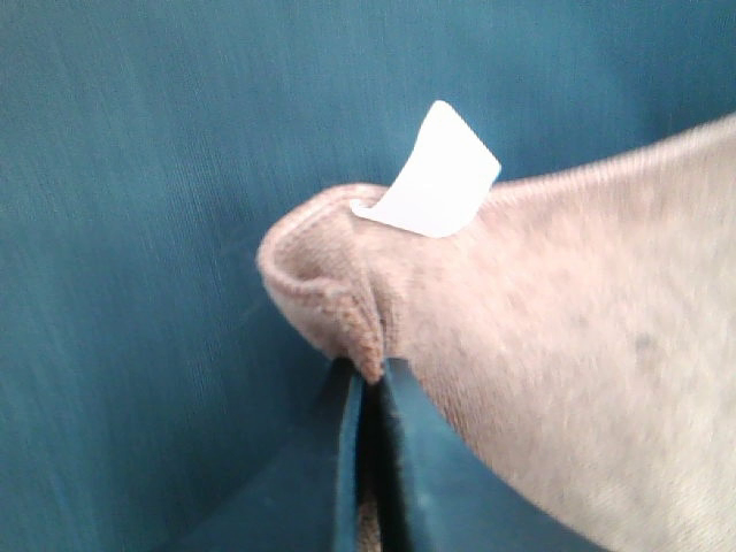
What distance is there between pixel (317,426) and pixel (413,490)? No need to be exact. Answer in a sentence. Answer: A string stretched from pixel (317,426) to pixel (413,490) would measure 2 cm.
Determine whether pixel (535,536) is positioned at a distance of less than 10 cm from the camera. (yes/no) Answer: Yes.
Estimate the depth separation of pixel (405,420) relative to pixel (419,503). No need to be exact. Answer in a sentence. Answer: How much farther pixel (405,420) is than pixel (419,503) from the camera: 2 cm.
From this vantage point, how far off is pixel (317,426)? No need to be exact. Answer in a sentence. Answer: Pixel (317,426) is at a depth of 9 cm.
Distance from pixel (419,503) to pixel (405,420)? No need to be exact. Answer in a sentence. Answer: As the crow flies, pixel (405,420) to pixel (419,503) is 2 cm.
